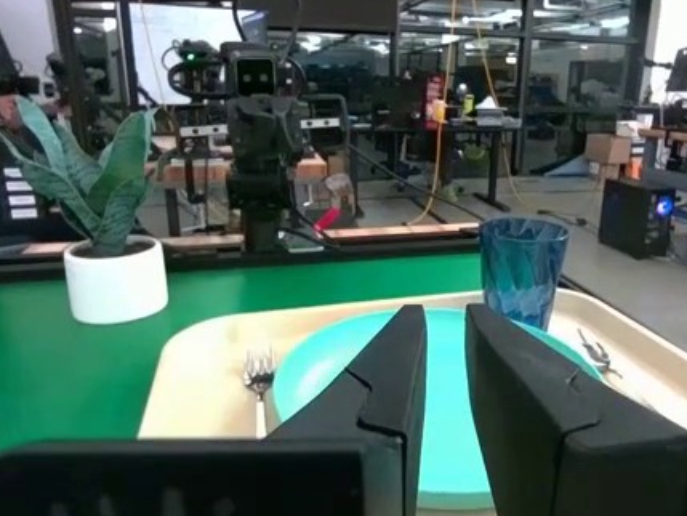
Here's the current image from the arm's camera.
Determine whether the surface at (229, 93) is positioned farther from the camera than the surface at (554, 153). No.
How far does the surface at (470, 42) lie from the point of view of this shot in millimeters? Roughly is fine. Approximately 4423 mm.
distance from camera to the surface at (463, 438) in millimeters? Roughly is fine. Approximately 370 mm.
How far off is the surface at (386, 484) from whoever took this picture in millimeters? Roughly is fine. Approximately 48 mm.
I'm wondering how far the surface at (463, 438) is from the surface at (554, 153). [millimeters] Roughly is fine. Approximately 5045 mm.
